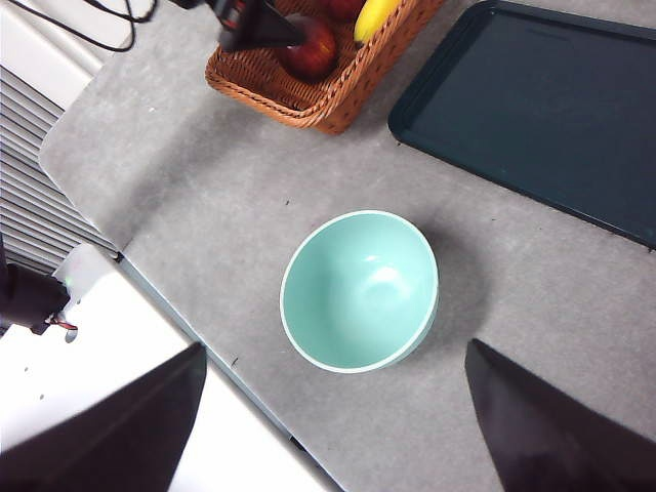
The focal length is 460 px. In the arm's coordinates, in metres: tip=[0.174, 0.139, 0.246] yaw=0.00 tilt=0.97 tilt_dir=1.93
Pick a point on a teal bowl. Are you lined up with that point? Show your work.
Teal bowl: pixel (359, 290)
Going straight down, the gripper lands at: (491, 446)
Gap right in the picture ≈ -0.086 m
Gap up in the picture ≈ 0.120 m
Picture right, in the arm's axes = (cos(yaw), sin(yaw)) = (cos(0.00), sin(0.00)) = (1.000, 0.000)
Picture up, in the arm's axes = (-sin(yaw), cos(yaw)) = (0.000, 1.000)
Move = gap right * picture right + gap up * picture up = -0.086 * (1.000, 0.000) + 0.120 * (0.000, 1.000) = (-0.086, 0.120) m
Target = tip + move = (0.174, 0.139) + (-0.086, 0.120) = (0.088, 0.259) m
Distance to move = sqrt((-0.086)^2 + 0.120^2) = 0.148 m
Lined up (within 0.02 m)? 0.148 >= 0.02, so no
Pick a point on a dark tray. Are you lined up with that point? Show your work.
Dark tray: pixel (543, 108)
Going straight down, the gripper lands at: (491, 446)
Gap right in the picture ≈ 0.081 m
Gap up in the picture ≈ 0.247 m
Picture right, in the arm's axes = (cos(yaw), sin(yaw)) = (cos(0.00), sin(0.00)) = (1.000, 0.000)
Picture up, in the arm's axes = (-sin(yaw), cos(yaw)) = (0.000, 1.000)
Move = gap right * picture right + gap up * picture up = 0.081 * (1.000, 0.000) + 0.247 * (0.000, 1.000) = (0.081, 0.247) m
Target = tip + move = (0.174, 0.139) + (0.081, 0.247) = (0.255, 0.386) m
Distance to move = sqrt(0.081^2 + 0.247^2) = 0.260 m
Lined up (within 0.02 m)? 0.260 >= 0.02, so no
